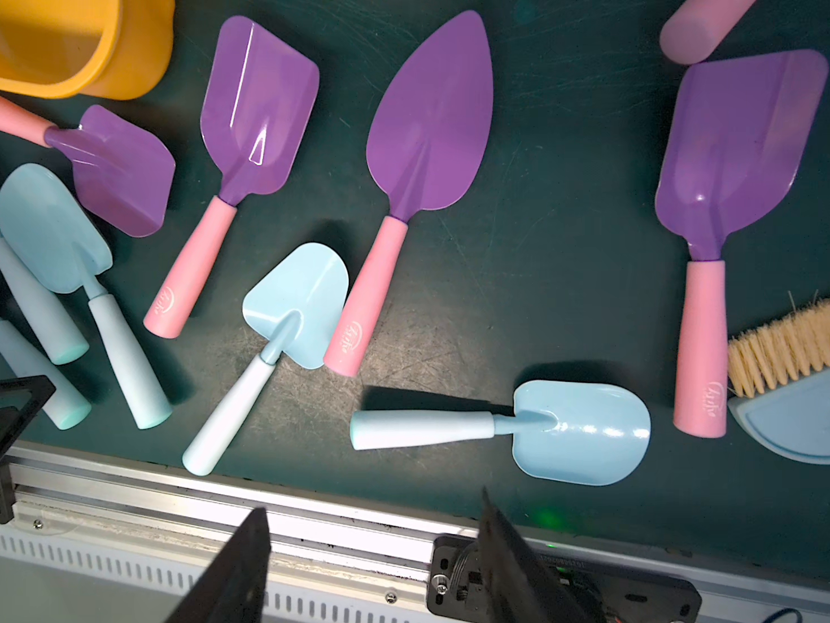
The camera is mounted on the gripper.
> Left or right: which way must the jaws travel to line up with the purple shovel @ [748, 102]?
right
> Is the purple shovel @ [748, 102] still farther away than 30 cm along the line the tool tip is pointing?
no
